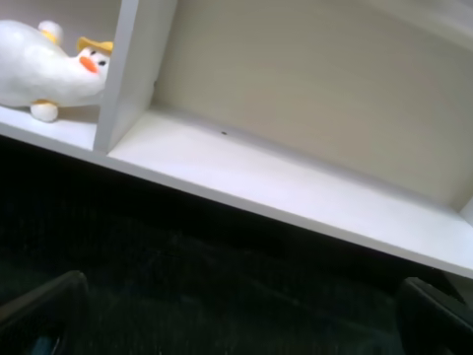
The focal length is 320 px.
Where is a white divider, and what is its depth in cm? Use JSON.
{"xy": [147, 15], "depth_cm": 28.3}
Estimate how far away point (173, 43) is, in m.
0.441
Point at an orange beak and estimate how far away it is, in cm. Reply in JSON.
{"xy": [88, 63], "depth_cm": 30.6}
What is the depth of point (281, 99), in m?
0.477
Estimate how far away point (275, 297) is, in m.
0.347
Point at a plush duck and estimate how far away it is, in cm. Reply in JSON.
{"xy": [24, 72], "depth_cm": 29.2}
